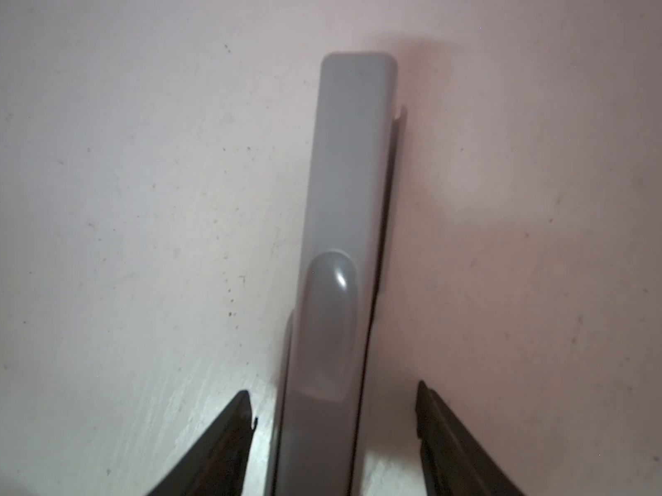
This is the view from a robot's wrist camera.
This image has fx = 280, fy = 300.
**Question:** From the camera, how far is the grey plier at x=350, y=215 in inches?
**Answer:** 3.0 inches.

**Question:** How far is point x=161, y=420 from where the picture was taken in inches?
**Answer:** 4.9 inches.

**Question:** Check whether the distance from the camera to point x=242, y=363 is below 3 inches. Return a boolean.
**Answer:** False

**Question:** what is distance of point x=270, y=61 to the camera
I need it in inches.
**Answer:** 4.8 inches.

**Question:** How far back from the lens is point x=434, y=470 in inches?
**Answer:** 2.6 inches.

**Question:** What's the camera's distance to point x=224, y=417 in inches?
**Answer:** 3.3 inches.

**Question:** From the camera's point of view, which is nearer: point x=221, y=299 or point x=212, y=453?
**Answer:** Point x=212, y=453.

